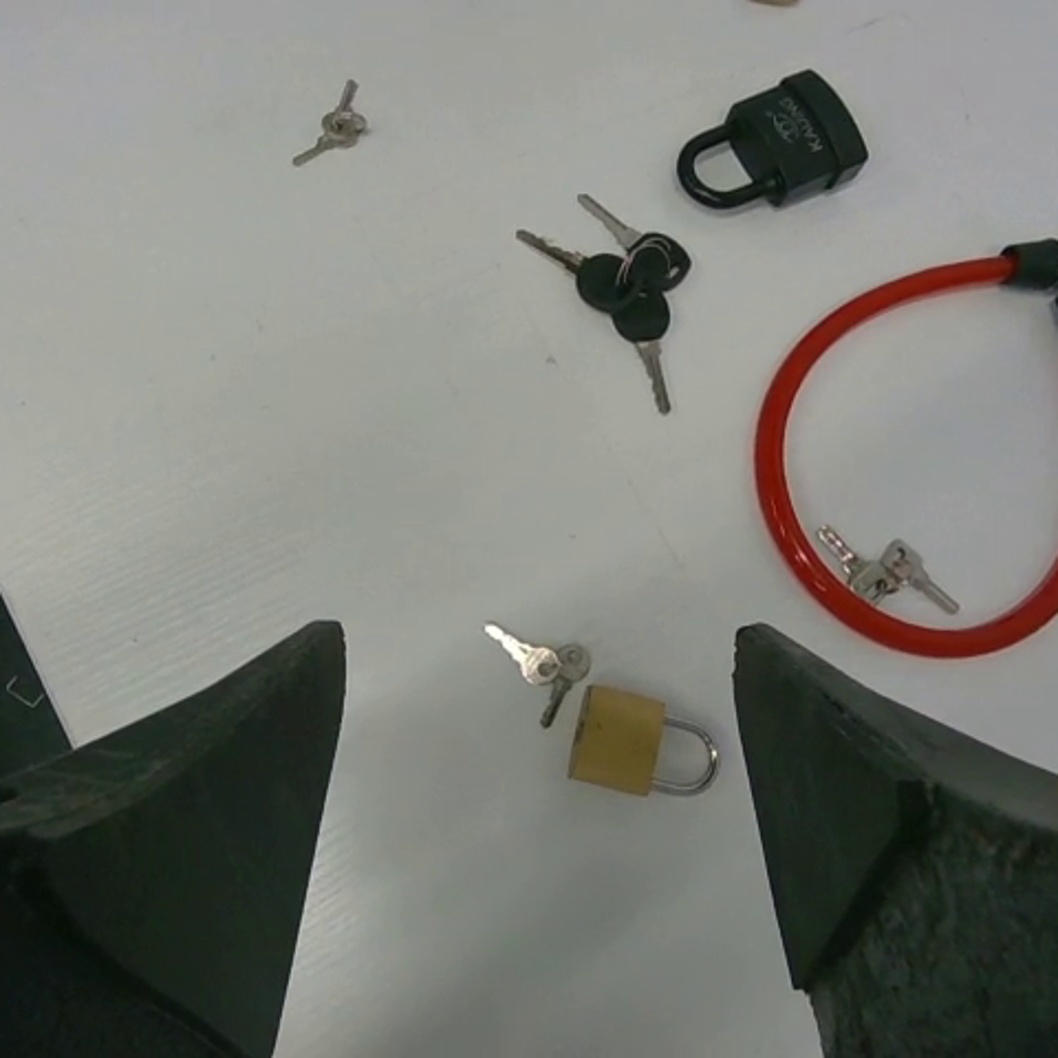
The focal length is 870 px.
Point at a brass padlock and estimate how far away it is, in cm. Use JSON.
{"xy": [620, 726], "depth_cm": 33.0}
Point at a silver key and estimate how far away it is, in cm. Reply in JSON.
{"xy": [571, 655], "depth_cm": 34.5}
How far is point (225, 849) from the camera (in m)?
0.095
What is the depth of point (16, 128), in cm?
37.0
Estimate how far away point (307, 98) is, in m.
0.397
